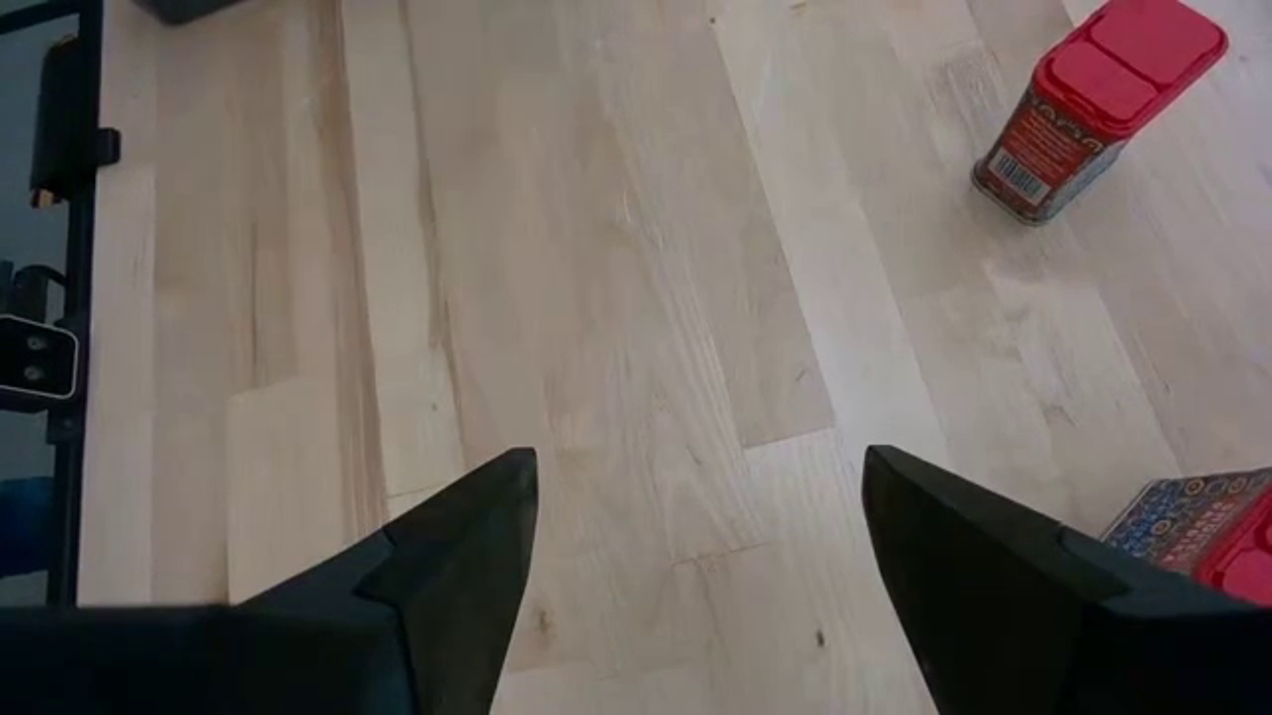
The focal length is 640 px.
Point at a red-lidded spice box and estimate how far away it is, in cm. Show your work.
Location: (1145, 46)
Edge pixels: (1047, 53), (1128, 137)
Apparent span = √((1128 − 1047)² + (137 − 53)²) = 117 px
Physical span ≈ 4.7 cm
Depth = focal length × physical span ÷ apparent span = 640 × 4.7 ÷ 117 = 25.7 cm
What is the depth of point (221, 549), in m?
0.345
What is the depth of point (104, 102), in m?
0.444
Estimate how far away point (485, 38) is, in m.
0.409
